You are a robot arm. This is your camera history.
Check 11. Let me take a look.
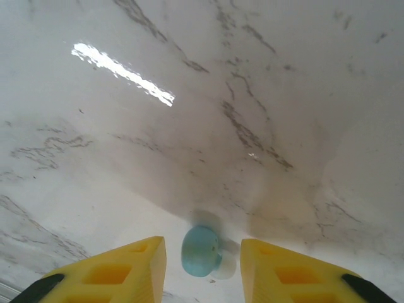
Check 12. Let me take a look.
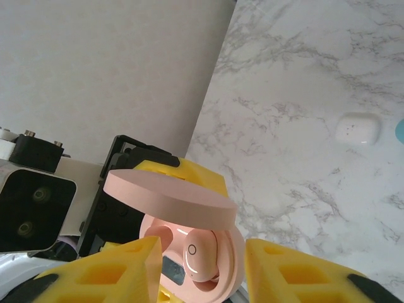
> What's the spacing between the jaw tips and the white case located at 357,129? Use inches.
14.8 inches
